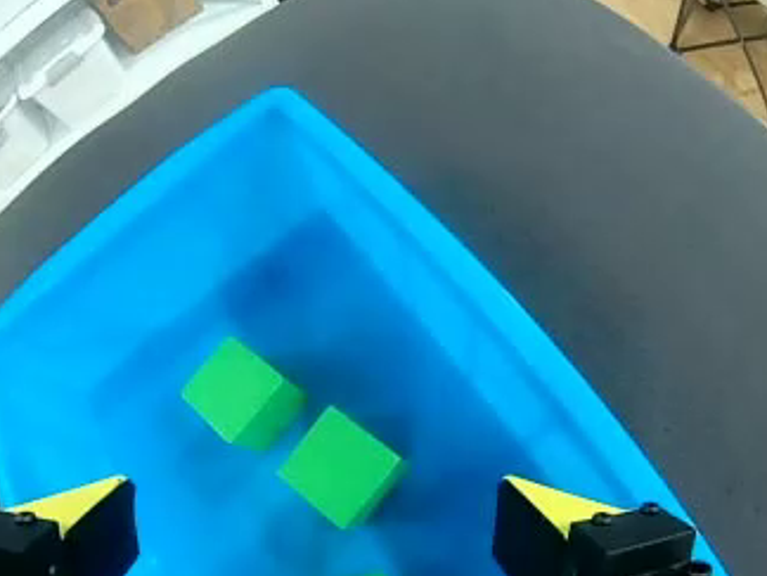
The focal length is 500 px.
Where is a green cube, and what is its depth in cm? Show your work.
Pixel: (342, 468)
Edges: (304, 439), (379, 501)
Size in pixels = sqrt((379 - 304)**2 + (501 - 439)**2) = 97 px
Actual size ~ 3.1 cm
Depth = focal length * actual size / size in pixels = 500 * 3.1 / 97 = 16.0 cm
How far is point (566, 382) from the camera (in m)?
0.111
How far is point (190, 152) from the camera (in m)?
0.174
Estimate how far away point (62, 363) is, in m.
0.201
